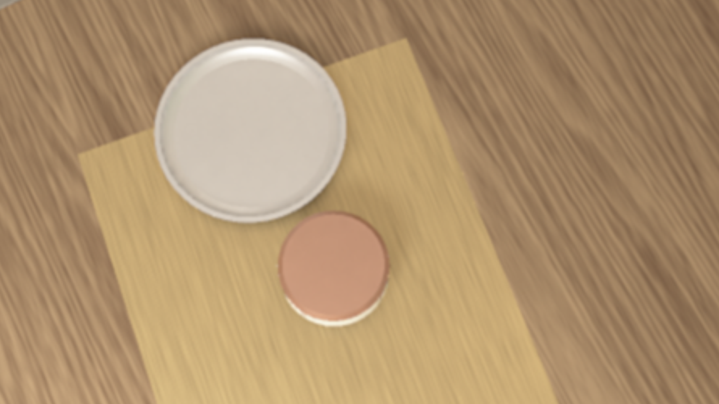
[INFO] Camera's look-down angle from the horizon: 76 deg
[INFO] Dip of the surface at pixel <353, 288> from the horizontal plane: 0 deg
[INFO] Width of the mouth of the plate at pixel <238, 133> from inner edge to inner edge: 146 mm
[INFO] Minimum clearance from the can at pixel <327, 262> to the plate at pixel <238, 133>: 14 mm
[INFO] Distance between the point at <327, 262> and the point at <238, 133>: 138 mm
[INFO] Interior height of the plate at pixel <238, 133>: 9 mm
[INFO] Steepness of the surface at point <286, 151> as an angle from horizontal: 0 deg
